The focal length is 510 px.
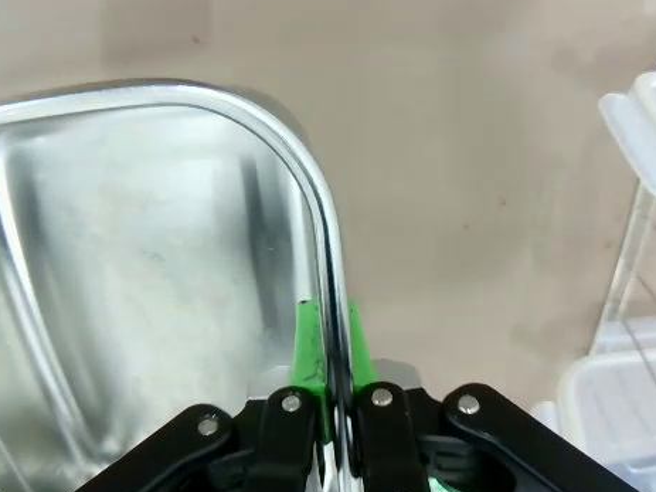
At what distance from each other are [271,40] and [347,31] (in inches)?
1.57

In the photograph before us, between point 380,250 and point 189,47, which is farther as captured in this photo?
point 380,250

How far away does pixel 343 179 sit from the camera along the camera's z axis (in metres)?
0.283

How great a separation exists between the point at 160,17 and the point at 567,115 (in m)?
0.228

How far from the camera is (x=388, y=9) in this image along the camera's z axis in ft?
0.777

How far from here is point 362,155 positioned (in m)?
0.276

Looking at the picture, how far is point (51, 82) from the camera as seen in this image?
10.85 inches

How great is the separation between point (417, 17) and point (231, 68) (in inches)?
3.96

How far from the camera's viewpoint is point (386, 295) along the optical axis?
0.319 metres

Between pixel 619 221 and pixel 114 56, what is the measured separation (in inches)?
12.52

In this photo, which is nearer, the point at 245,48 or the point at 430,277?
the point at 245,48

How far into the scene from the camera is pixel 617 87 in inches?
9.52

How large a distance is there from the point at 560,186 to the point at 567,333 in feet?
0.366

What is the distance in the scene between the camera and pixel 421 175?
278mm

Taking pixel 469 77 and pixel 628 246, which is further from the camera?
pixel 628 246

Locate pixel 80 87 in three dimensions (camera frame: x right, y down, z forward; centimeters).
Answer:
(-15.0, -9.3, 27.5)

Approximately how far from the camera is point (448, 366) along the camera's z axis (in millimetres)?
342

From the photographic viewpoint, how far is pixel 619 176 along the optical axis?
26.7 centimetres

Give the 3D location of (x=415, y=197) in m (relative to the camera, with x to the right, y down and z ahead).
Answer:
(0.049, -0.027, 0.285)

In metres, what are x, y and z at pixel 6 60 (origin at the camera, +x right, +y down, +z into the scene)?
(-0.209, -0.116, 0.270)

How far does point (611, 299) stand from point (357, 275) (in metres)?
0.173
